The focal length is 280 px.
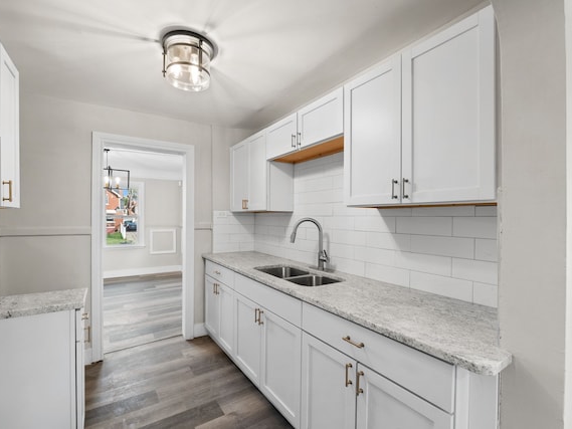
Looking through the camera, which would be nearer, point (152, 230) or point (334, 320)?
point (334, 320)

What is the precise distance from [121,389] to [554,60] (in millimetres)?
3076

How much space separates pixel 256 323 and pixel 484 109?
72.2 inches

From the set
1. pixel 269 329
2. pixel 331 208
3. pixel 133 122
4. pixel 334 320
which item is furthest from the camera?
pixel 133 122

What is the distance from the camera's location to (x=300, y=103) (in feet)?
8.57

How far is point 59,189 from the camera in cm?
246

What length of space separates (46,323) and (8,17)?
1.64 meters

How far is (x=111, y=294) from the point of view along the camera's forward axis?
452cm

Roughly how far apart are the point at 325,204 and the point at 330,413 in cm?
147

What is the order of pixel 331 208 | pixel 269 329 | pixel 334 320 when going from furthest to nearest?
1. pixel 331 208
2. pixel 269 329
3. pixel 334 320

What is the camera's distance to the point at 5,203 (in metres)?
1.48

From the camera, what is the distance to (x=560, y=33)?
0.91 metres

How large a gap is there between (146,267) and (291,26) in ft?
19.0

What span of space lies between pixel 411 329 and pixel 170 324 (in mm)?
3102

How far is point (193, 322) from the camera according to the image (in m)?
3.05

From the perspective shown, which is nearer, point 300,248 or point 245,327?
point 245,327

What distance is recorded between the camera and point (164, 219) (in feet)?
20.3

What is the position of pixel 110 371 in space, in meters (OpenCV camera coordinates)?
(-1.54, 1.37, 2.39)

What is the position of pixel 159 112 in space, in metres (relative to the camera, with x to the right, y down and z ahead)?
(-1.28, -1.04, 2.79)

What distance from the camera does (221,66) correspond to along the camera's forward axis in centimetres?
196

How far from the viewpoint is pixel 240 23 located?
4.99ft

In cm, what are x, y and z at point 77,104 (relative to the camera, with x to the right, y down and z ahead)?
(-192, -101, 251)

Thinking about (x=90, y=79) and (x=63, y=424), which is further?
(x=90, y=79)
